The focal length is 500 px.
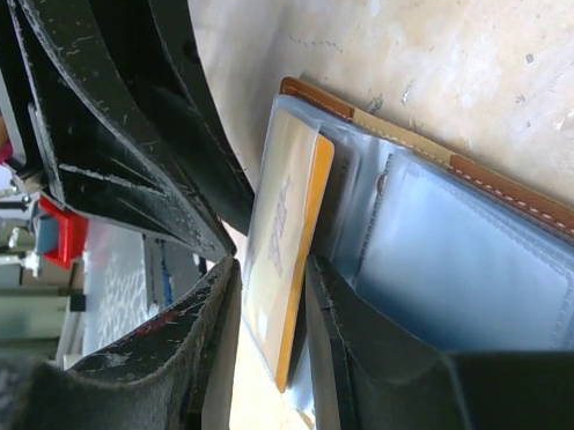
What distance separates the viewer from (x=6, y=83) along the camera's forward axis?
186 mm

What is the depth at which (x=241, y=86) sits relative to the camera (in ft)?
0.859

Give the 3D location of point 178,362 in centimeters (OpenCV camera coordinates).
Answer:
(-1.6, 2.2, 7.5)

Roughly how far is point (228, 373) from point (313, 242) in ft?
0.163

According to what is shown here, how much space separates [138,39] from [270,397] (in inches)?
6.18

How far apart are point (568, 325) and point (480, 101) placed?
0.184ft

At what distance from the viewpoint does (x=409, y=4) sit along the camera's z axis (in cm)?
14.1

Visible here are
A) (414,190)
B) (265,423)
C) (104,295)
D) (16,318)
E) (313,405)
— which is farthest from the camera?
(16,318)

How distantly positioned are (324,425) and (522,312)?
0.150ft

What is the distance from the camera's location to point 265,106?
0.752 ft

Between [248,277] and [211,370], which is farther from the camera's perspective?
[248,277]

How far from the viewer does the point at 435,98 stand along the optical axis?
0.424 ft

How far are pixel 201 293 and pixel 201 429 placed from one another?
1.43 inches

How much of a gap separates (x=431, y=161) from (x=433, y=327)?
0.041 m

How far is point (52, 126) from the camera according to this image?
0.190 m

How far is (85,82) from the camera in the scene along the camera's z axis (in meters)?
0.171

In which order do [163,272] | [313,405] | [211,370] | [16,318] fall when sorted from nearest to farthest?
1. [211,370]
2. [313,405]
3. [163,272]
4. [16,318]

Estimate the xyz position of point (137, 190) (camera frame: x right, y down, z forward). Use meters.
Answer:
(-0.062, -0.010, 0.206)

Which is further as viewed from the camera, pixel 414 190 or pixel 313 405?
pixel 313 405

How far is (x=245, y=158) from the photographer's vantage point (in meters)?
0.247

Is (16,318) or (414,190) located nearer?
(414,190)

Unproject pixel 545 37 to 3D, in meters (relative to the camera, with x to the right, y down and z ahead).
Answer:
(0.053, -0.037, 0.101)

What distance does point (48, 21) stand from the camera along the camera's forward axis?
0.160m
